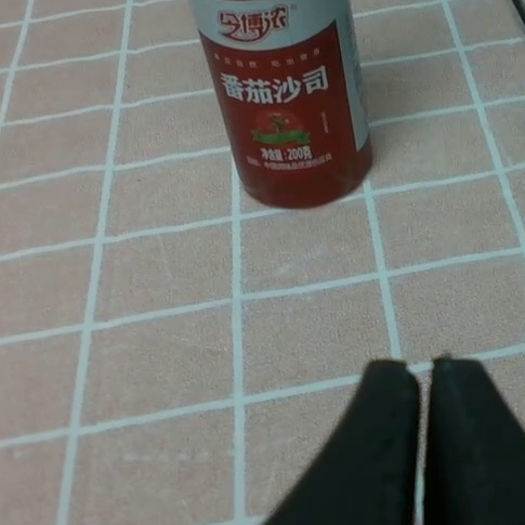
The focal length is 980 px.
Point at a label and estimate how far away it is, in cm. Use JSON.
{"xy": [280, 38], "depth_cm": 28.6}
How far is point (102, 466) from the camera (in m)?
0.271
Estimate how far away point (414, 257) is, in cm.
31.8
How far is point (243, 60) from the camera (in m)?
0.292
